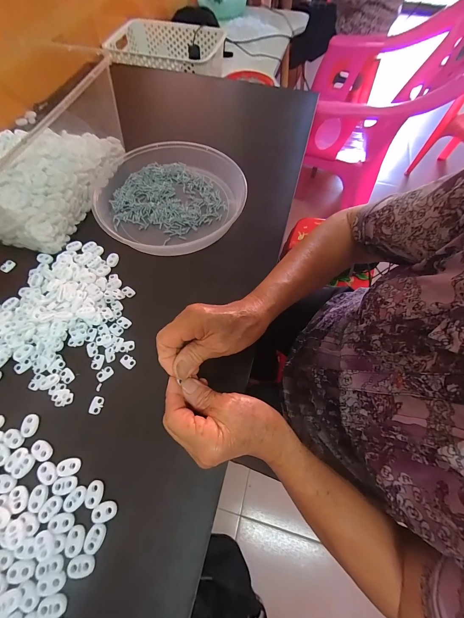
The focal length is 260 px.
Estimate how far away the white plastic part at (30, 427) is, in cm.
28.0
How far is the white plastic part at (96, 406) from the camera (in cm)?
29.2
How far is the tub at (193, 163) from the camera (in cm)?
42.3
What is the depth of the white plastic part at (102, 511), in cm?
24.6
